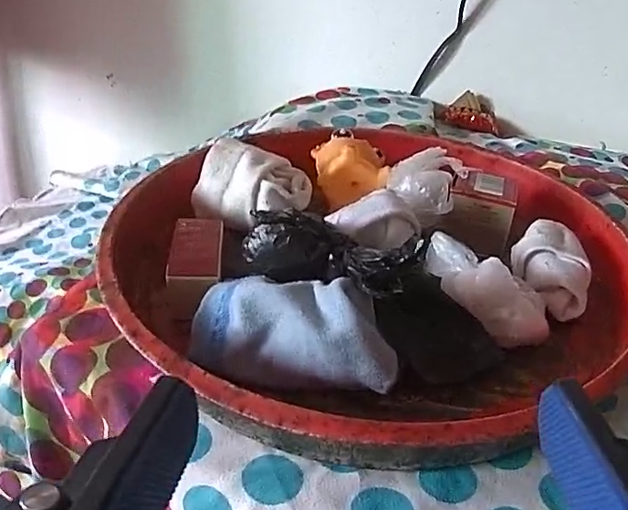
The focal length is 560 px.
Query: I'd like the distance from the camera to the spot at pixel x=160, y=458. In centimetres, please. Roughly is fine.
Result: Depth: 10 cm.
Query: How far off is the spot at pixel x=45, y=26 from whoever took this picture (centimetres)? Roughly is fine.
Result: About 77 cm from the camera.
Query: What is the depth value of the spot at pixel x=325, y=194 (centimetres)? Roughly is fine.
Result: Maybe 40 cm.
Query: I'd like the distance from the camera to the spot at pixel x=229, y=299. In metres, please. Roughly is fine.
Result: That's 0.26 m.
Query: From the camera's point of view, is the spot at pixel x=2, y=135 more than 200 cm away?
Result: no
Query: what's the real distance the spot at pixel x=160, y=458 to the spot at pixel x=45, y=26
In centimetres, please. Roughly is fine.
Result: Straight line: 88 cm.
